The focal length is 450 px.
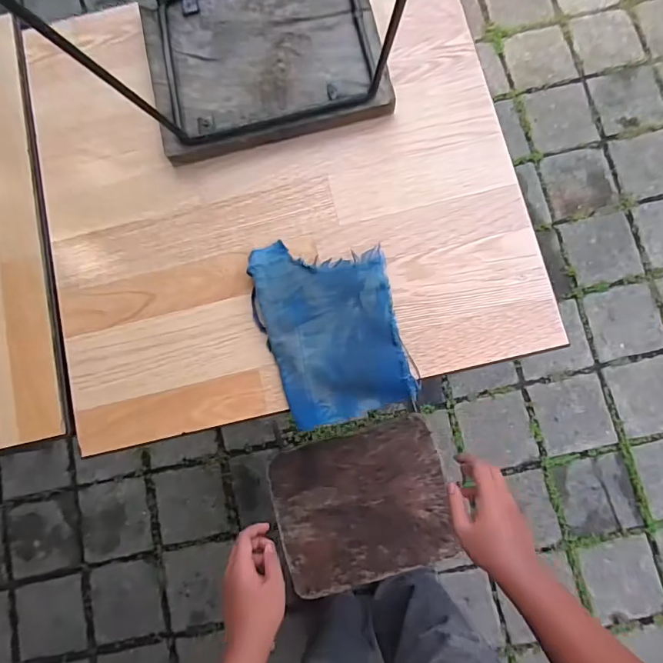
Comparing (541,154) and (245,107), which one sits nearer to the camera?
(245,107)

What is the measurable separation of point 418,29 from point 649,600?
55.78 inches

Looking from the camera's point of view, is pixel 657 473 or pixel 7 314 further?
pixel 657 473

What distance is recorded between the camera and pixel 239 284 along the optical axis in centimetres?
56.2

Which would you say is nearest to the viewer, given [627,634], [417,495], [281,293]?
[281,293]

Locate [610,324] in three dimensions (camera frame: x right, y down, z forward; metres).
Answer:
(0.793, -0.021, 1.280)

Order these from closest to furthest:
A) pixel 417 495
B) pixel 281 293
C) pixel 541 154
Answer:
pixel 281 293 → pixel 417 495 → pixel 541 154

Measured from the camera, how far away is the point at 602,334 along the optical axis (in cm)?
127.8

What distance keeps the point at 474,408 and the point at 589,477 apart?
0.35 metres

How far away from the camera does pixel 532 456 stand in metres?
1.23

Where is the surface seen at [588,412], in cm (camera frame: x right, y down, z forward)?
(70.7, 22.3, 123.6)

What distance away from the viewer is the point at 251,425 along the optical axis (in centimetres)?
127.7

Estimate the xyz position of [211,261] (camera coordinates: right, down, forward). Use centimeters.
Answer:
(-15.0, -8.8, 56.5)

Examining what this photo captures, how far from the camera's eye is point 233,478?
1.27 metres

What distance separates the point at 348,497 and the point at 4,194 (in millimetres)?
675

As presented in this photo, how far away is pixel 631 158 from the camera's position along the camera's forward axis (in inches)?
53.32

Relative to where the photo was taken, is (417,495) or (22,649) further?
(22,649)

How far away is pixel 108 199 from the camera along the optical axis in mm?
595

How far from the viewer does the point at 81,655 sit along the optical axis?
1.23m

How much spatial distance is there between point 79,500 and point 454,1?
143.4cm

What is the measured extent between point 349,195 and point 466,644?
724 millimetres

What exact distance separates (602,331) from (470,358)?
969mm

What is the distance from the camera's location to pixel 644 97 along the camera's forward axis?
137.7 cm
